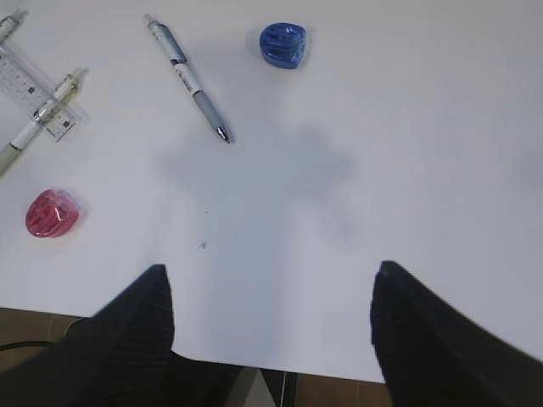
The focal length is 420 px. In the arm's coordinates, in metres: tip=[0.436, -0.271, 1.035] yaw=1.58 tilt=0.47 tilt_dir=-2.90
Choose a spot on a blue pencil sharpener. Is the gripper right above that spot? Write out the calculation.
Blue pencil sharpener: pixel (282, 38)
Spot straight below the gripper: (295, 225)
Error right in the picture ≈ -0.011 m
Error up in the picture ≈ 0.168 m
Picture right, in the arm's axes = (cos(yaw), sin(yaw)) = (cos(1.58), sin(1.58)) = (-0.009, 1.000)
Picture up, in the arm's axes = (-sin(yaw), cos(yaw)) = (-1.000, -0.009)
Move = error right × picture right + error up × picture up = -0.011 × (-0.009, 1.000) + 0.168 × (-1.000, -0.009) = (-0.168, -0.013) m
New position = tip + move = (0.436, -0.271) + (-0.168, -0.013) = (0.268, -0.284) m
Length of the move = √((-0.168)² + (-0.013)²) = 0.169 m
Lined up (within 0.02 m)? 0.169 ≥ 0.02, so no
